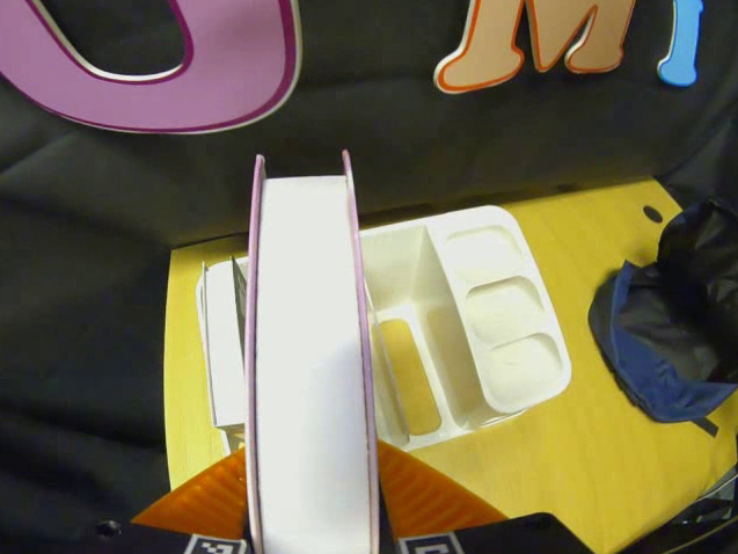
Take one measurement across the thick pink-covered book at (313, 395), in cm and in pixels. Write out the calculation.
True size: about 3.7 cm
Edge pixels: (248, 399), (371, 393)
Apparent size = sqrt((371 - 248)^2 + (399 - 393)^2) = 123 px
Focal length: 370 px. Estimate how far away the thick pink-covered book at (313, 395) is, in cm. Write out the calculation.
Depth = focal length * true size / apparent size = 370 * 3.7 / 123 = 11.1 cm
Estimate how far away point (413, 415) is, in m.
0.430
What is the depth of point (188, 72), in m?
0.201
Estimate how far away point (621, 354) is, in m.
0.411
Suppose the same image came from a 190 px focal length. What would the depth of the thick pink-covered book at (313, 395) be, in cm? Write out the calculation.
Depth = focal length * true size / apparent size = 190 * 3.7 / 123 = 5.7 cm
